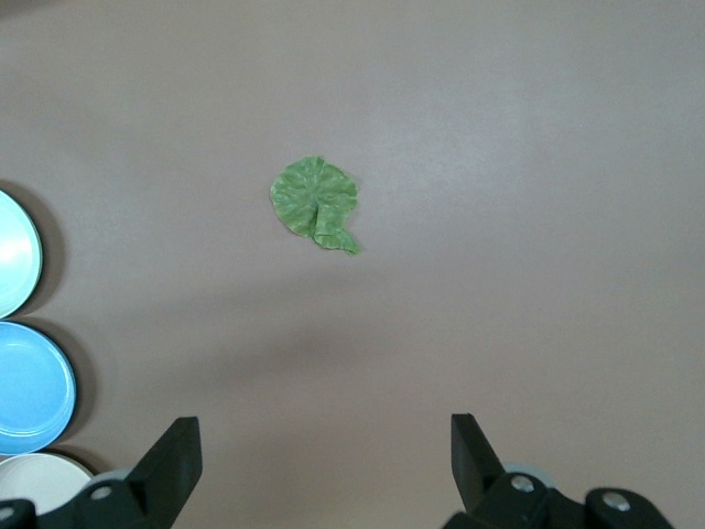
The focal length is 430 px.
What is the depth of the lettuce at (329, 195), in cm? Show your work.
Actual size: about 10.3 cm
Edge pixels: (303, 237), (344, 173)
Apparent size = sqrt((344 - 303)^2 + (237 - 173)^2) = 76 px
Depth = focal length * actual size / apparent size = 430 * 10.3 / 76 = 58.3 cm
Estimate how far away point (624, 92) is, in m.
0.55
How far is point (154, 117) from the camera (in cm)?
57.5
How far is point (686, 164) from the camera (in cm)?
56.1
